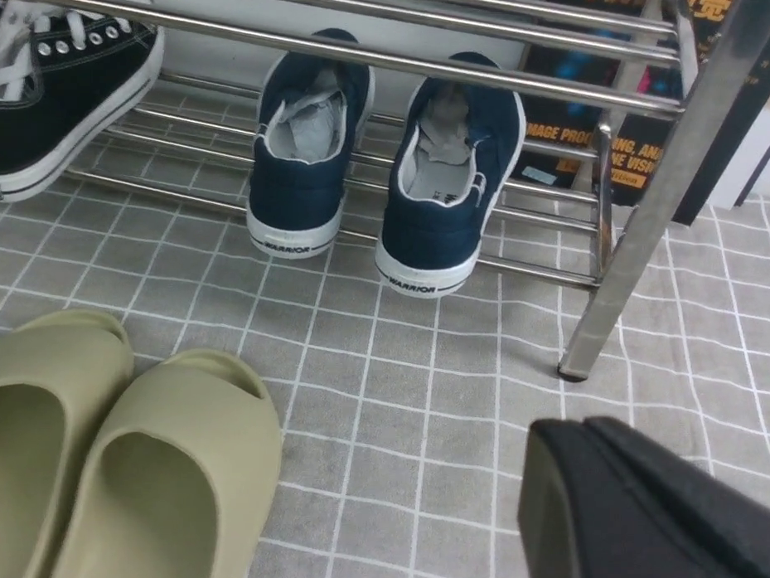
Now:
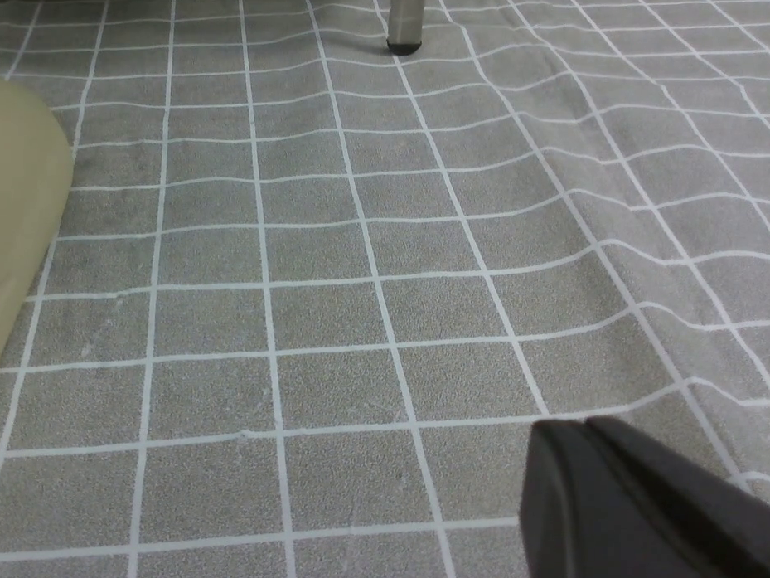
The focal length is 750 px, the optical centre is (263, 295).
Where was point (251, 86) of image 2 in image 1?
[432, 388]
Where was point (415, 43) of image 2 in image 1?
[583, 376]
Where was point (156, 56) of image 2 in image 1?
[360, 330]
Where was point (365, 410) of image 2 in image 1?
out of view
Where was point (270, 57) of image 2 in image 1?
[454, 354]
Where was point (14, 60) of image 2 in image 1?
[247, 308]
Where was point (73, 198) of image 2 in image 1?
[276, 494]
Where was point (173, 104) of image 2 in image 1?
[365, 396]
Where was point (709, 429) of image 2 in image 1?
out of view
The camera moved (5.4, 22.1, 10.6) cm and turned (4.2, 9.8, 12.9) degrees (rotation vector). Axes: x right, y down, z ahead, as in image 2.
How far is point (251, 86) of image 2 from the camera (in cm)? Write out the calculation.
Same point in image 1: (432, 388)
Lens distortion: small
Corrected for the turn = (432, 388) rotated by (-4.2, -9.8, -12.9) degrees = (325, 416)
Parallax in y = 416 - 86 = 330 px
Pixels from centre = 416 - 295 = 121 px
Depth = (focal length · move down - pixels from centre · move ahead) / parallax = (750 · 22.1 - 121 · 10.6) / 330 = (16575 - 1282.6) / 330 = 15292.4 / 330 = 46.3 cm
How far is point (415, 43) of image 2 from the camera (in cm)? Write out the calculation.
Same point in image 1: (583, 376)
Lens distortion: small
Corrected for the turn = (583, 376) rotated by (-4.2, -9.8, -12.9) degrees = (458, 369)
Parallax in y = 369 - 43 = 326 px
Pixels from centre = 369 - 295 = 74 px
Depth = (focal length · move down - pixels from centre · move ahead) / parallax = (750 · 22.1 - 74 · 10.6) / 326 = (16575 - 784.4) / 326 = 15790.6 / 326 = 48.4 cm
